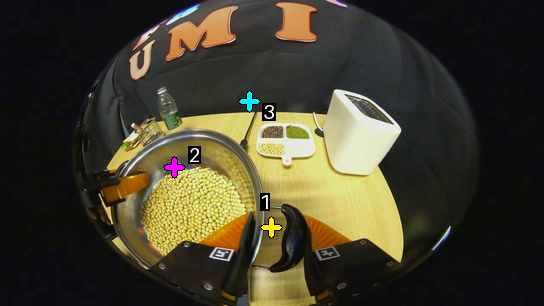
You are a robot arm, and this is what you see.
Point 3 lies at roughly 62.5 cm from the camera.
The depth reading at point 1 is 22.0 cm.
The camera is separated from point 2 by 21.3 cm.
